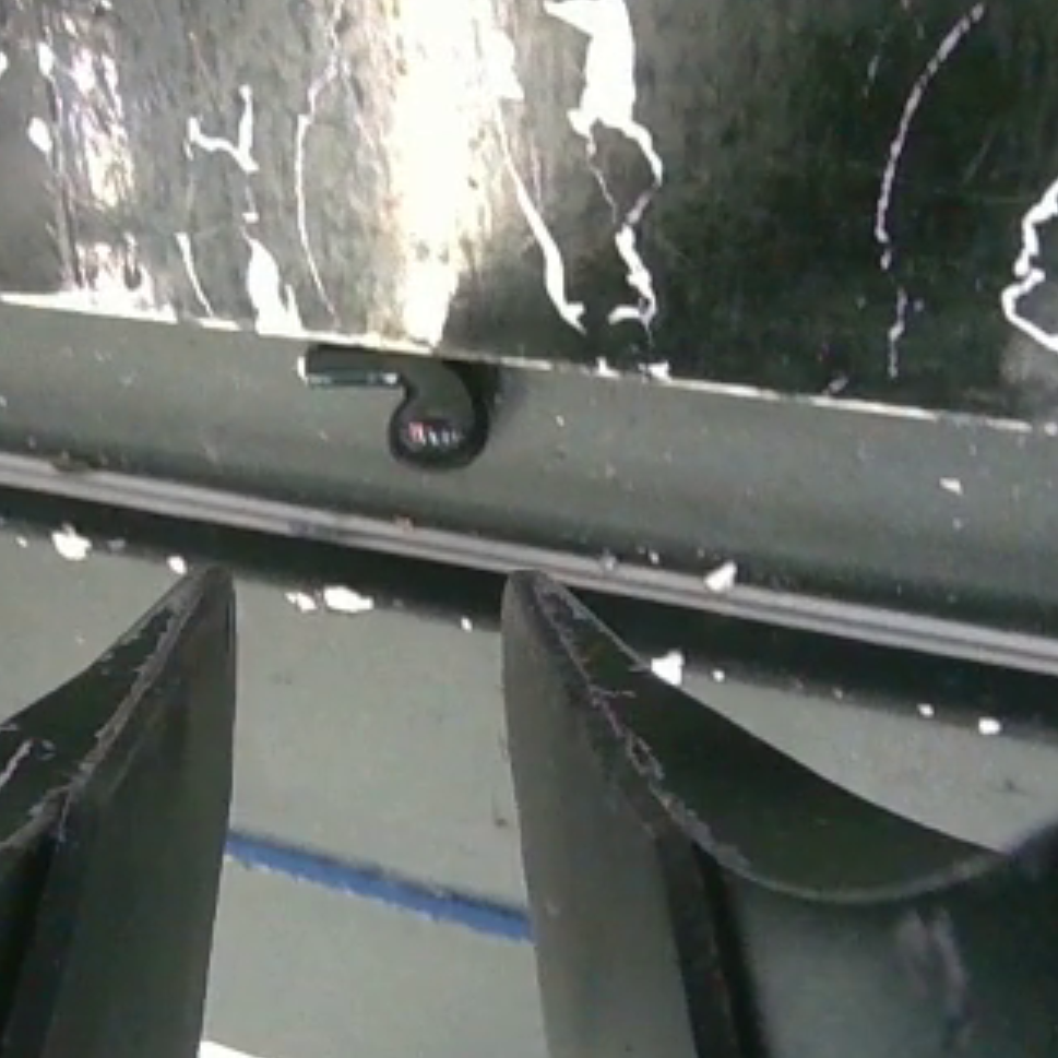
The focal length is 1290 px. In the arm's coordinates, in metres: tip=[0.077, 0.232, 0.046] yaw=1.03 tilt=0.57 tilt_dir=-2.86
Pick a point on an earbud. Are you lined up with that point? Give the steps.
Earbud: at (440, 420)
Going straight down, the gripper lands at: (501, 431)
Gap right in the image ≈ -0.008 m
Gap up in the image ≈ 0.003 m
Image right, in the arm's axes = (cos(yaw), sin(yaw)) = (cos(1.03), sin(1.03)) = (0.515, 0.857)
Image up, in the arm's axes = (-sin(yaw), cos(yaw)) = (-0.857, 0.515)
Move = gap right · image right + gap up · image up = -0.008 · (0.515, 0.857) + 0.003 · (-0.857, 0.515) = (-0.007, -0.005) m
Target = tip + move = (0.077, 0.232) + (-0.007, -0.005) = (0.070, 0.227) m
Length of the move = √((-0.007)² + (-0.005)²) = 0.009 m
Lined up (within 0.02 m)? 0.009 < 0.02, so yes
